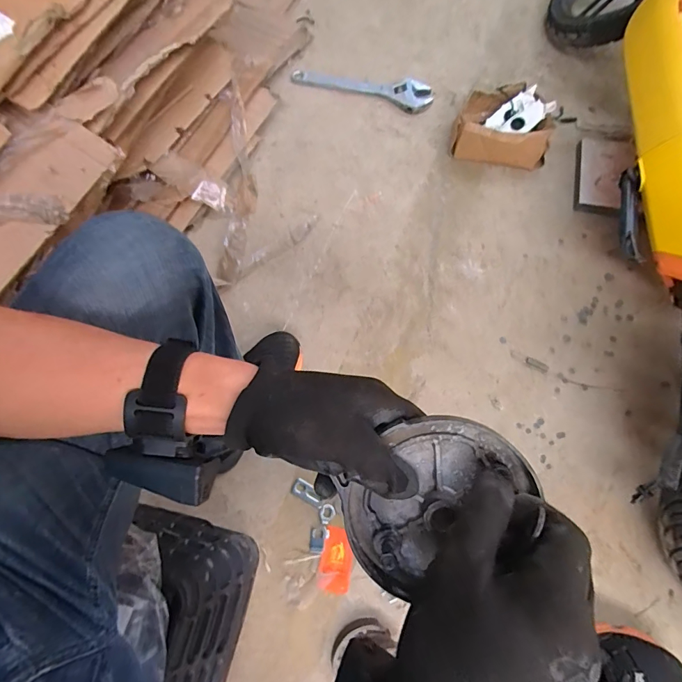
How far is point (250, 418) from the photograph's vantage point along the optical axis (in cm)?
23.8

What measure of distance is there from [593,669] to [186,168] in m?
0.975

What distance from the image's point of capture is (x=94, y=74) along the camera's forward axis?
2.223 feet

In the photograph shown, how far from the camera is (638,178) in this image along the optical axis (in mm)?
681

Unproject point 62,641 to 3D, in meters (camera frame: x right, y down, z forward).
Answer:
(-0.223, 0.241, 0.322)

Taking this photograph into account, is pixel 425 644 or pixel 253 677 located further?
pixel 253 677

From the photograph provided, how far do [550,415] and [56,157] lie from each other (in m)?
0.934

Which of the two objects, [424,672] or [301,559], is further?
[301,559]

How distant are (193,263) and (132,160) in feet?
1.962

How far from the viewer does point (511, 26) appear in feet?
3.453

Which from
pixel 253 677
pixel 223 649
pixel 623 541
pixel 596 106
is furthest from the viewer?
pixel 596 106

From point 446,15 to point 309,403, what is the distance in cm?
128.2

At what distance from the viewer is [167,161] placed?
0.861 m

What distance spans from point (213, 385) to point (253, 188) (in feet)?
2.581

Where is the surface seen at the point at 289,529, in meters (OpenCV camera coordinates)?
(-0.086, 0.314, 0.667)

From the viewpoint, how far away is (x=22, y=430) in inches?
10.03

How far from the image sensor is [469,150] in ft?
2.877

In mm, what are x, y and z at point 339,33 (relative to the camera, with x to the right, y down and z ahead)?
(-4, -786, 1027)

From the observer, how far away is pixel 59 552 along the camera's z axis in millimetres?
339

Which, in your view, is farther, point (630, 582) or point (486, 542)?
point (630, 582)

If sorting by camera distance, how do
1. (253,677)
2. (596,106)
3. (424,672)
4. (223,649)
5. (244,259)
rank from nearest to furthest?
(424,672) < (223,649) < (253,677) < (244,259) < (596,106)

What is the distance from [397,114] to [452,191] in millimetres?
243

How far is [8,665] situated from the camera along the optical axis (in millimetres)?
274
